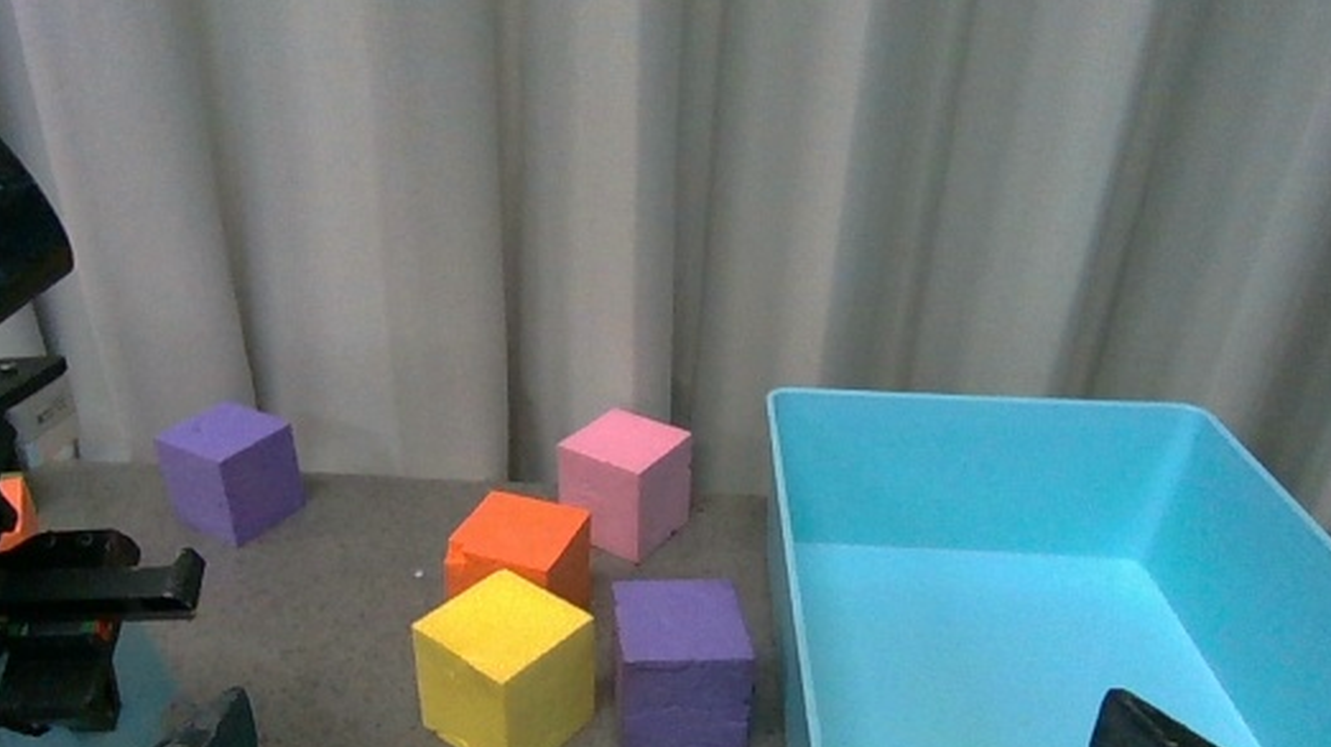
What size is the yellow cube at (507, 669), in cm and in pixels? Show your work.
Real size ~ 8.4 cm
Endpoints: (450, 600), (565, 740)
Apparent size = sqrt((565 - 450)**2 + (740 - 600)**2) = 181 px
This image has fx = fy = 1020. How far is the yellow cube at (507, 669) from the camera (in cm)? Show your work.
Depth = focal length * real size / apparent size = 1020 * 8.4 / 181 = 47.3 cm
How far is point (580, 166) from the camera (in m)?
0.592
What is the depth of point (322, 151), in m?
0.596
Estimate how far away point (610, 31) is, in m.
0.544
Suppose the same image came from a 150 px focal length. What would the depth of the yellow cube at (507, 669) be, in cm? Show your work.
Depth = focal length * real size / apparent size = 150 * 8.4 / 181 = 7.0 cm
